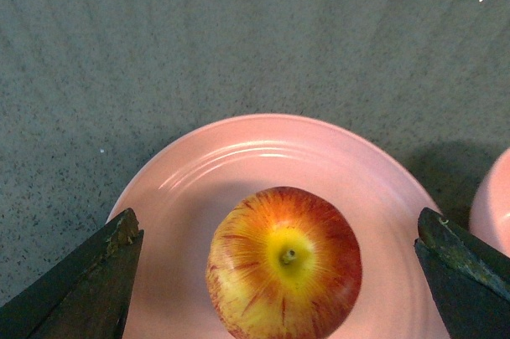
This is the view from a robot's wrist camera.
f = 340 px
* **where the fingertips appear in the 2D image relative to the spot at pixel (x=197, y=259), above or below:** above
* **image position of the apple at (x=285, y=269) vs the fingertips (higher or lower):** lower
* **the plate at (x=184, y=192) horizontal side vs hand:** left
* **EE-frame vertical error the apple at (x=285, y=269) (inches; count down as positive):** +1.6
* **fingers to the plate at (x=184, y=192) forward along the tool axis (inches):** 3.6
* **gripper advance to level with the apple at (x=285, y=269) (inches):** 0.5
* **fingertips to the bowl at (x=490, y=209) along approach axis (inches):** 1.9
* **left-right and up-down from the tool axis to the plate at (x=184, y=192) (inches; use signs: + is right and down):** [-1.8, +2.5]
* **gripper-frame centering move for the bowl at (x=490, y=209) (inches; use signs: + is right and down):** [+4.5, +1.6]
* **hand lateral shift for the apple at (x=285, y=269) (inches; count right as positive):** +0.3
